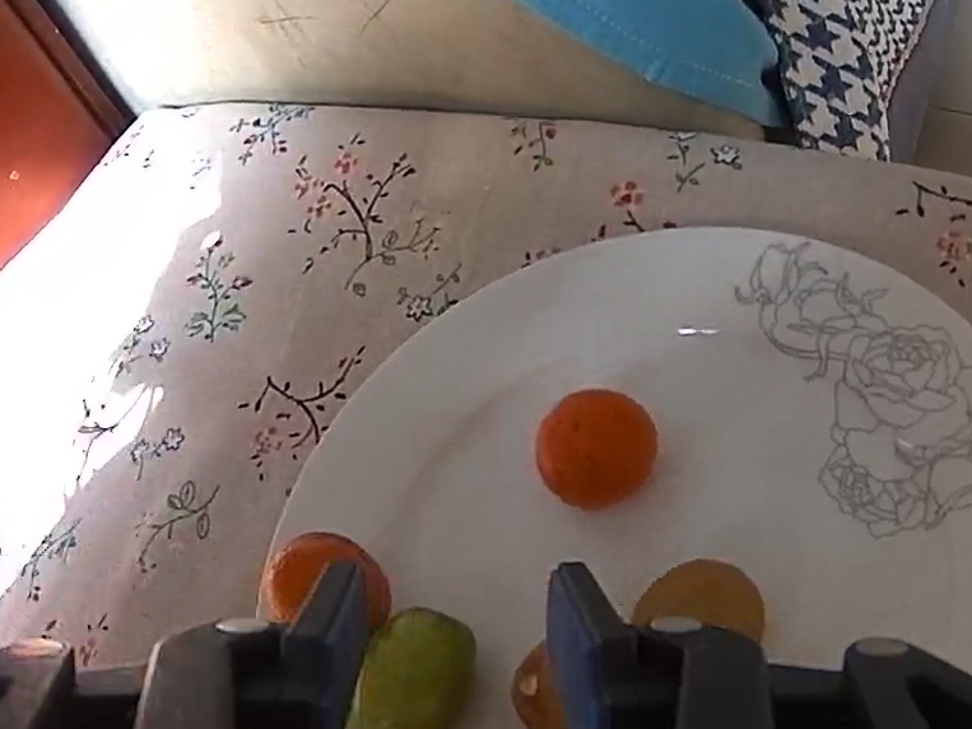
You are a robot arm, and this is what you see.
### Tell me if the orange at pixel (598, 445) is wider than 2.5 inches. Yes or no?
no

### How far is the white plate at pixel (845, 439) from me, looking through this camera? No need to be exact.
9 inches

